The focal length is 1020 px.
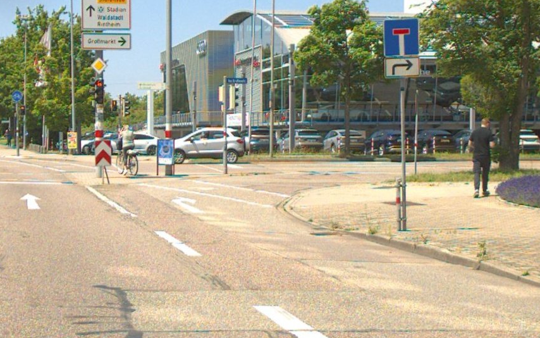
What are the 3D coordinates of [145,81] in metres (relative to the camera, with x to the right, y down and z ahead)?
(-4.55, -3.04, 36.80)

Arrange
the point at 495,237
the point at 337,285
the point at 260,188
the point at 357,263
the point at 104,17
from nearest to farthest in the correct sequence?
the point at 337,285, the point at 357,263, the point at 495,237, the point at 260,188, the point at 104,17

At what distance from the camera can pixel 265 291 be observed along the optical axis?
10555 millimetres

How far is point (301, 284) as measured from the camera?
11.0 m

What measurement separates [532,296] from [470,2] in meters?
26.4

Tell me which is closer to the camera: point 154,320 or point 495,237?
point 154,320

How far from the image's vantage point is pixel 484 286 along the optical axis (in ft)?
38.0

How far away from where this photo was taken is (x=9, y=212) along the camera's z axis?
19406 millimetres

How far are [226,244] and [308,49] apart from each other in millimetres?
36376

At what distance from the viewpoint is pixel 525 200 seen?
72.8 feet

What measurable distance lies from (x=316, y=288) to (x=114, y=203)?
12.7 m

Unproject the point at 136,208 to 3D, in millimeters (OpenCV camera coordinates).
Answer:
(-2831, 802, 21621)

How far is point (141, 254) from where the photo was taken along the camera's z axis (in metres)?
13.4

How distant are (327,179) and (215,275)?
22.4 meters

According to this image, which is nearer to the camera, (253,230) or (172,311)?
(172,311)

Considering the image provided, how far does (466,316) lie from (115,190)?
19.0m

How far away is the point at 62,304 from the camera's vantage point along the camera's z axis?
946 cm

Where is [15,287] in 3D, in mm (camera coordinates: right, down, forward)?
(-2640, 1169, 10464)

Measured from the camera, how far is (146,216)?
1963 centimetres

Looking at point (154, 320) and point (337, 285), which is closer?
point (154, 320)

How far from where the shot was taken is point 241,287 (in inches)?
425

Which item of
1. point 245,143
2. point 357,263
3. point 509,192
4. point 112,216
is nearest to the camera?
point 357,263

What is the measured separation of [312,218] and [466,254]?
22.7 ft
